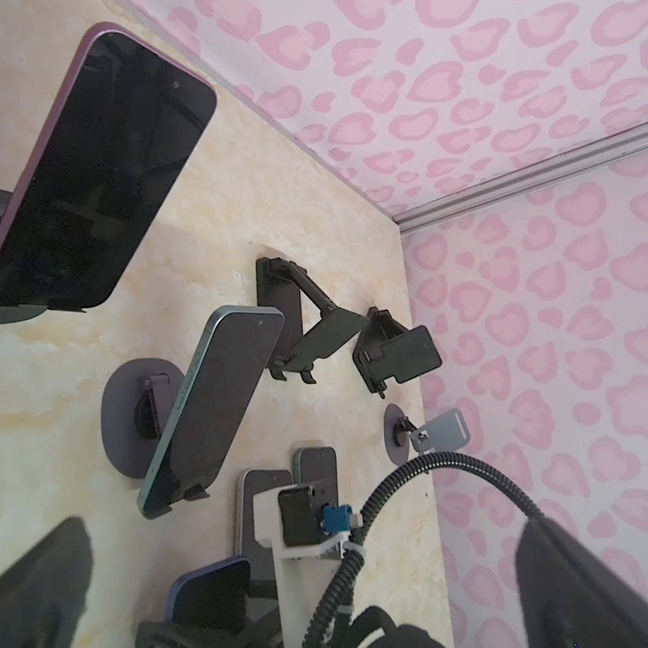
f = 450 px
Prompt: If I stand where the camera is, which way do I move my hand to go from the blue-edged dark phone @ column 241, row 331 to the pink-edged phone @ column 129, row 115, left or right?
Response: Left

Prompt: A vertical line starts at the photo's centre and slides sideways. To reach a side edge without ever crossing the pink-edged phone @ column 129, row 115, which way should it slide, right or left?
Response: Right

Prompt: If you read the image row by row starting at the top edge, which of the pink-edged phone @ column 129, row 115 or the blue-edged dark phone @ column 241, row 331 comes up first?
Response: The pink-edged phone

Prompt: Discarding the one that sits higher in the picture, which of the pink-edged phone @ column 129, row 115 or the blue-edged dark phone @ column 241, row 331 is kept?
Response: The blue-edged dark phone

